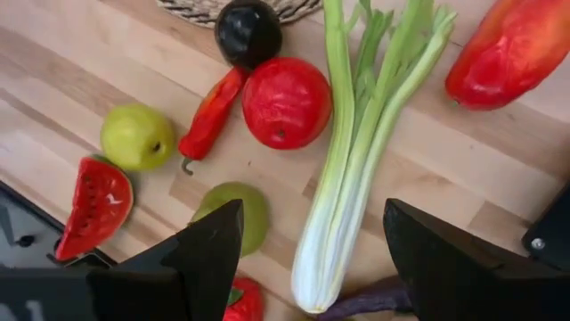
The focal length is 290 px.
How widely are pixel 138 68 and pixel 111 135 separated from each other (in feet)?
0.34

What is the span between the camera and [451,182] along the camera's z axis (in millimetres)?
275

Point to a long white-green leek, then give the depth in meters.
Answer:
(343,191), 0.272 meters

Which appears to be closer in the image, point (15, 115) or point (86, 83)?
point (86, 83)

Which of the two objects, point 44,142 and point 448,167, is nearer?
point 448,167

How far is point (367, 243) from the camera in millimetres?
308

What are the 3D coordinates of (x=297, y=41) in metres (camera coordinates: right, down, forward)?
(0.010, -0.121, 0.297)

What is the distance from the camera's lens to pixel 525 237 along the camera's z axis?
248mm

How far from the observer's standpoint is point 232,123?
1.089 ft

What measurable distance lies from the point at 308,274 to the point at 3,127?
1.670 ft

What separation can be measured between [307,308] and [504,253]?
26.2 centimetres

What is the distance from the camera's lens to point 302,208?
32.4cm

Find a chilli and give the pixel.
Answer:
(211, 113)

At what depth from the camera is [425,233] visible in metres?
0.08

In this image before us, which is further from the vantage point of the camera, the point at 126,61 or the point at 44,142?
the point at 44,142

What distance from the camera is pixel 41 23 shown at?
15.27 inches

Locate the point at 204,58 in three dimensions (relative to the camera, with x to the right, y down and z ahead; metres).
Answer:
(-0.094, -0.115, 0.329)

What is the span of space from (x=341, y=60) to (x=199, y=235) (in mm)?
206

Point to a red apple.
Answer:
(285, 102)

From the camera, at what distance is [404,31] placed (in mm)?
219
